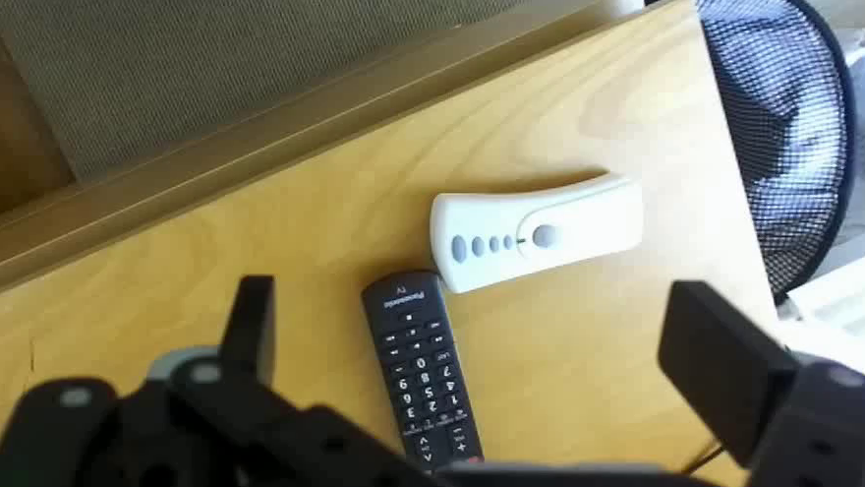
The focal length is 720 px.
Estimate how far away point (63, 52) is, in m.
1.165
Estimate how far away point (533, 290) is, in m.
0.486
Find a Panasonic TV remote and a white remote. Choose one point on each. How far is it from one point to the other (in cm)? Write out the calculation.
Panasonic TV remote: pixel (426, 365), depth ≈ 46.1 cm
White remote: pixel (539, 233), depth ≈ 44.9 cm
Difference across the image ≈ 10.9 cm
Depth difference = 46.1 - 44.9 = 1.2 cm
Total distance = √(difference across the image² + depth difference²) = √(10.9² + 1.2²) = 11.0 cm
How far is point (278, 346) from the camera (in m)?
0.474
